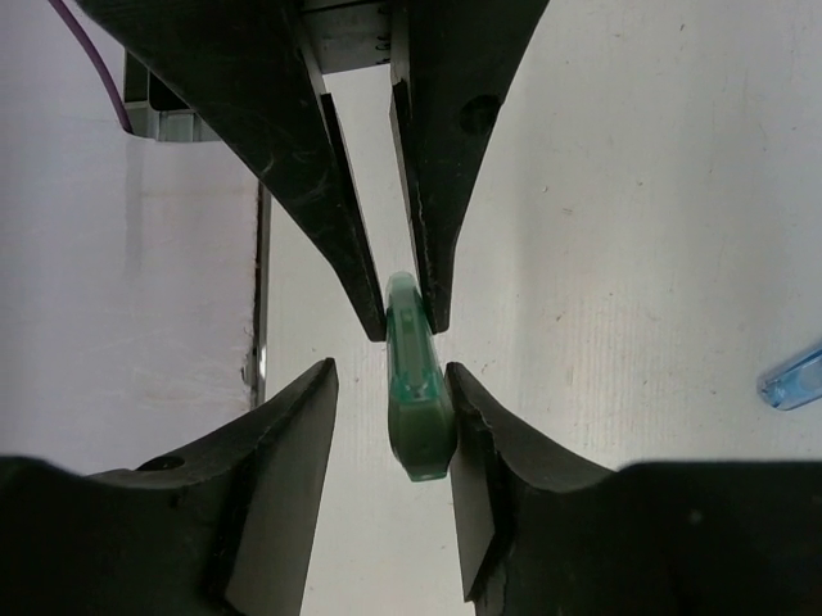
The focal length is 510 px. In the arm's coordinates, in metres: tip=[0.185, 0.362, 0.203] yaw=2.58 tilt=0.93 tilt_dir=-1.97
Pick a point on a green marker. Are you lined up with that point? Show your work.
Green marker: pixel (420, 411)
Going straight down, the gripper lands at: (460, 347)
Error right in the picture ≈ 0.018 m, after correcting for the viewing angle (in raw pixels, the point is left of the landing spot)
Error up in the picture ≈ -0.004 m
Picture right, in the arm's axes = (cos(yaw), sin(yaw)) = (cos(2.58), sin(2.58)) = (-0.846, 0.533)
Picture up, in the arm's axes = (-sin(yaw), cos(yaw)) = (-0.533, -0.846)
Move = error right × picture right + error up × picture up = 0.018 × (-0.846, 0.533) + (-0.004) × (-0.533, -0.846) = (-0.013, 0.013) m
New position = tip + move = (0.185, 0.362) + (-0.013, 0.013) = (0.172, 0.375) m
Distance to move = √((-0.013)² + 0.013²) = 0.018 m
Lined up (within 0.02 m)? 0.018 < 0.02, so yes
